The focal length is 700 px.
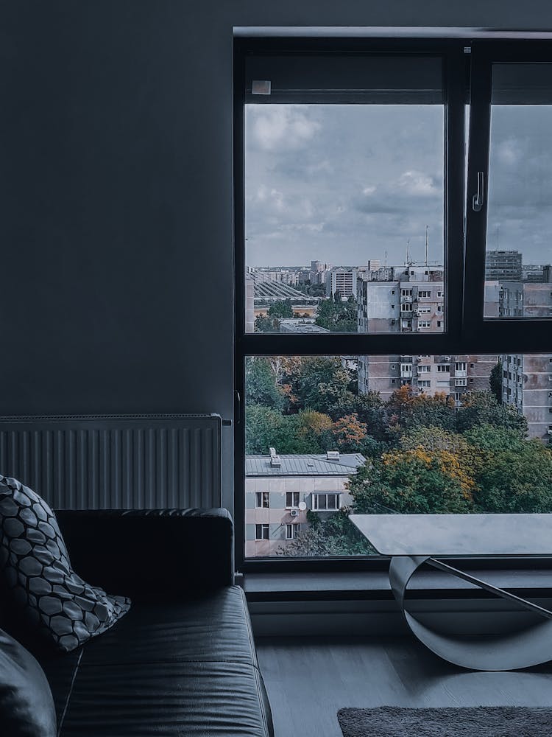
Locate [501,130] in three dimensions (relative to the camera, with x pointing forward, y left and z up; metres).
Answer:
(3.03, -0.98, 1.03)

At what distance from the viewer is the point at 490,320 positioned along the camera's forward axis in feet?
10.2

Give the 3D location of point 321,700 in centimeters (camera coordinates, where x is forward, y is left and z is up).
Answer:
(239, -15, -113)

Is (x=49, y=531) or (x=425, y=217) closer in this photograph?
(x=49, y=531)

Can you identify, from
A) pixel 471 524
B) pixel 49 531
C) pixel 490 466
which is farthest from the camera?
pixel 490 466

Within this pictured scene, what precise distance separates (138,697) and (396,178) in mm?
2336

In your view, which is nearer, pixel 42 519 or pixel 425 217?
pixel 42 519

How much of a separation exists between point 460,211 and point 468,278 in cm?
29

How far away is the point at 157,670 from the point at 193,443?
1231mm

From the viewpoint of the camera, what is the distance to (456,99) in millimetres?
3031

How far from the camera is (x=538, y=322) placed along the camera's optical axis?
312 centimetres

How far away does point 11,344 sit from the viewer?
2914 mm

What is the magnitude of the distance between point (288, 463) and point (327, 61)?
178cm

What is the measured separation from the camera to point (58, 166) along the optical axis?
2883 millimetres

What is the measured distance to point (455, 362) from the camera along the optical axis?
10.4ft

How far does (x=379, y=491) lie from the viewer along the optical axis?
318cm

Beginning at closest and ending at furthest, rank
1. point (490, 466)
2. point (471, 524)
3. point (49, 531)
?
point (49, 531) < point (471, 524) < point (490, 466)

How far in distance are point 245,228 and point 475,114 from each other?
1095 millimetres

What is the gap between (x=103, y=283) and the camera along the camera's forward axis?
2924 millimetres

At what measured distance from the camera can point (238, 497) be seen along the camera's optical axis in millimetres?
3121

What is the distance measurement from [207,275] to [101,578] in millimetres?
1309

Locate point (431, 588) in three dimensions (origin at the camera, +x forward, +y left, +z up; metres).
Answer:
(2.93, -0.65, -0.92)

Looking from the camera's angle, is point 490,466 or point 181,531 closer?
point 181,531
